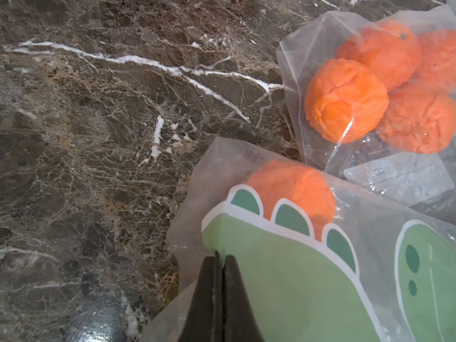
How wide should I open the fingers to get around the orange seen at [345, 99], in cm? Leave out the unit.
6.7
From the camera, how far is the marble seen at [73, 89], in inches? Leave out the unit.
8.1
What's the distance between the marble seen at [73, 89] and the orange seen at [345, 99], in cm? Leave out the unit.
24.3
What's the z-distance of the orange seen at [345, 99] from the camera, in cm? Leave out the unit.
19.0
